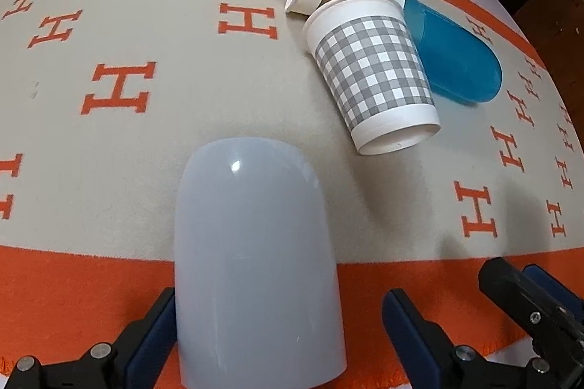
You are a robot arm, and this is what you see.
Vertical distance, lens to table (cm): 14.5
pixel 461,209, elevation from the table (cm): 0.0
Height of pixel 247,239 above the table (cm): 4.3
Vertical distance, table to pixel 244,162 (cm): 4.3
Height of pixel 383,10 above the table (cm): 6.7
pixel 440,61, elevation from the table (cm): 3.7
